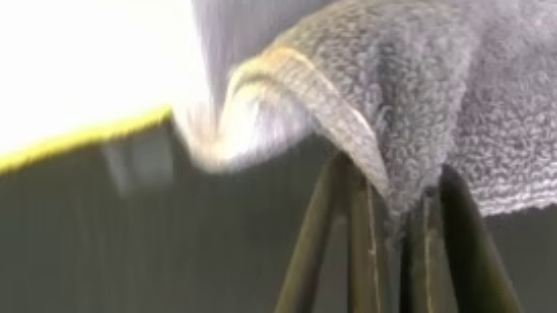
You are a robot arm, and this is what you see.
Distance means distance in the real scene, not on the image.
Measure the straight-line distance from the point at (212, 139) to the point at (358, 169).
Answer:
approximately 8.9 cm
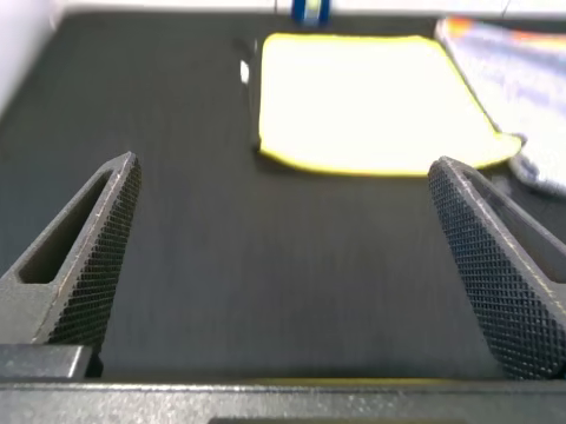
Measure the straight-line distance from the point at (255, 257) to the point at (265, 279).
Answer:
approximately 2.5 cm
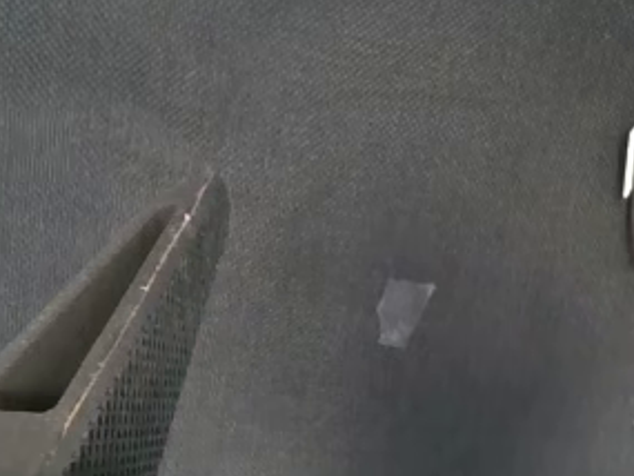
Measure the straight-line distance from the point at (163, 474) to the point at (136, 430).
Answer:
approximately 17.4 cm
